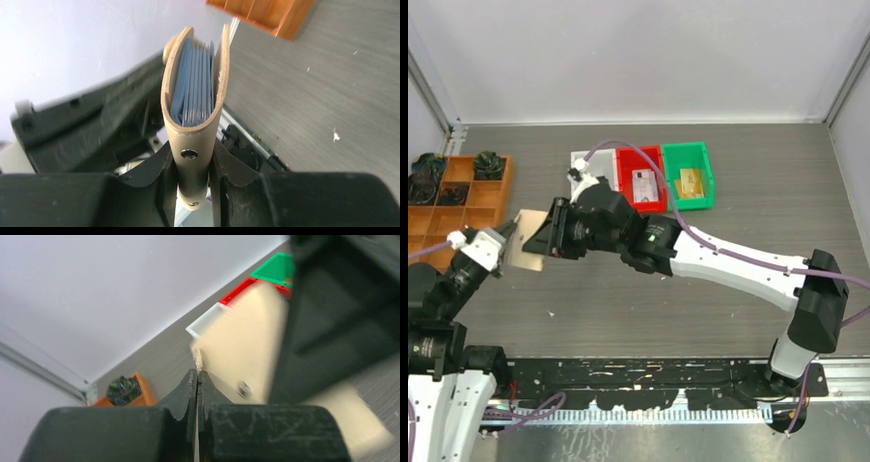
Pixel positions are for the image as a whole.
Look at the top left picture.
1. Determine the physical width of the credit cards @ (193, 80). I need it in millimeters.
16 millimeters
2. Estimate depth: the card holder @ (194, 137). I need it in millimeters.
80 millimeters
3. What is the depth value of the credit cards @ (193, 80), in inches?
4 inches
